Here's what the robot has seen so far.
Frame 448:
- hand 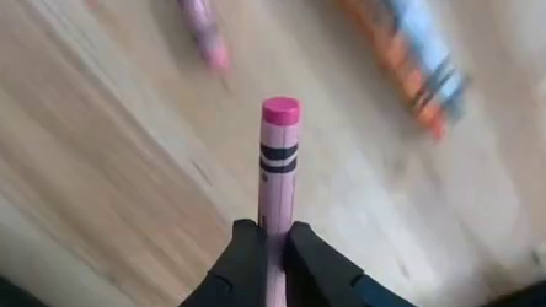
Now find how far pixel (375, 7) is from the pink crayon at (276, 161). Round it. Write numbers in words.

Seven centimetres

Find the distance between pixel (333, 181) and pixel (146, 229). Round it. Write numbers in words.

Eight centimetres

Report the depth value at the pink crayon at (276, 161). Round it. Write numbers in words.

Nine centimetres

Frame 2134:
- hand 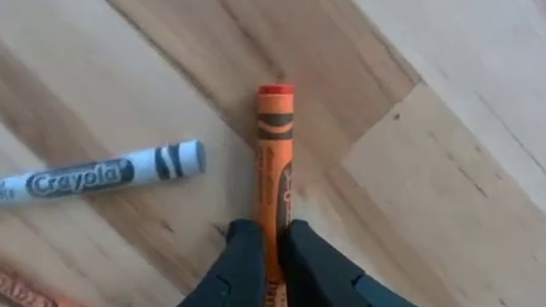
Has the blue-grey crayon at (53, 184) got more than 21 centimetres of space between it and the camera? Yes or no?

No

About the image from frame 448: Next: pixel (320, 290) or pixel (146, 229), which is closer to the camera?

Pixel (320, 290)

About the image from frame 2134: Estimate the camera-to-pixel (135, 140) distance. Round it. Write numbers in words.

Ten centimetres

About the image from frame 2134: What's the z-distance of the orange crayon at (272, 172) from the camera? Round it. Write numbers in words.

Ten centimetres

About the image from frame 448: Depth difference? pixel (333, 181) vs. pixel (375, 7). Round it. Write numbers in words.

Three centimetres

